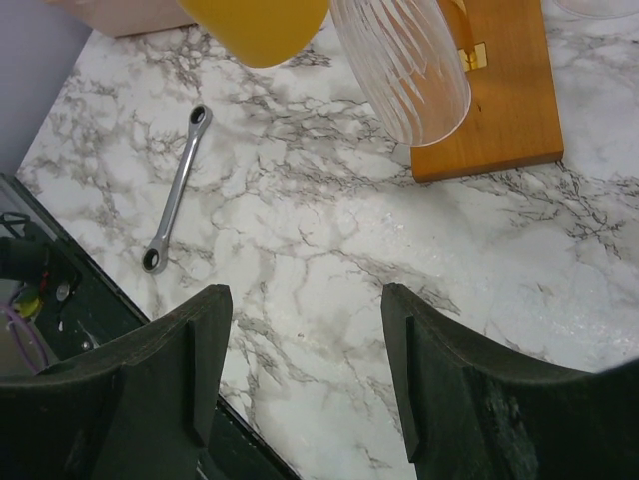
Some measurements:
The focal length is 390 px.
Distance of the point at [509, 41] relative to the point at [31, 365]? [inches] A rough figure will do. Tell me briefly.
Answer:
roughly 29 in
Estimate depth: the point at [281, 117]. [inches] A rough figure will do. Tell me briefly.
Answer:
Around 18 in.
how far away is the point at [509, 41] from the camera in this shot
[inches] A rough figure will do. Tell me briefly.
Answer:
It's about 13 in away.
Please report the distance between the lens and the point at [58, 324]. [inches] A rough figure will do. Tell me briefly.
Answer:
It's about 22 in away.
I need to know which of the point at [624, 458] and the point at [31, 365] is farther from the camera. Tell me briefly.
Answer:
Farther: the point at [31, 365]
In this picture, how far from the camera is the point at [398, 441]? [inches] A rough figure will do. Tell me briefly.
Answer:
Maybe 13 in.
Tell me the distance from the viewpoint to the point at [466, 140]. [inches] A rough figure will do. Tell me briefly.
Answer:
13 in, roughly.
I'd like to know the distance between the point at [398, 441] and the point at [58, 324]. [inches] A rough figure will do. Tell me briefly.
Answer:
20 in or so.
